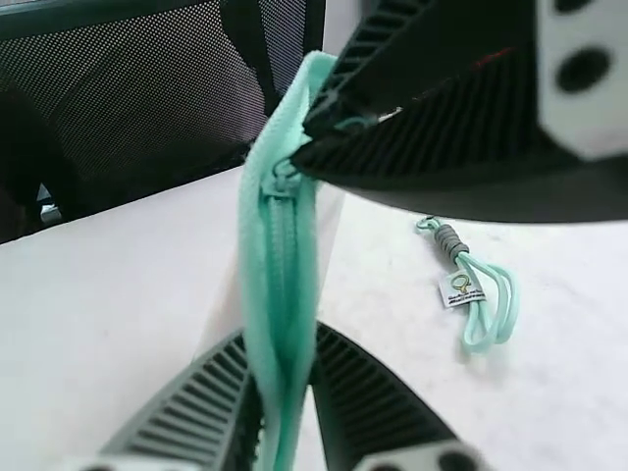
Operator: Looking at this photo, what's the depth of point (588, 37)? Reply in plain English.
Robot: 6.1 cm, roughly.
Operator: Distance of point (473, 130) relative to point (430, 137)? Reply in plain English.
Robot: Approximately 1.2 cm.
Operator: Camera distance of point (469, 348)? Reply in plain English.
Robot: Around 25.1 cm.
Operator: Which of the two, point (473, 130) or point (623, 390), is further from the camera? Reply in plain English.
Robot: Point (623, 390) is the farther one.
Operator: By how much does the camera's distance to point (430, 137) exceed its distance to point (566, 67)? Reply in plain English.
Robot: 2.9 cm, approximately.
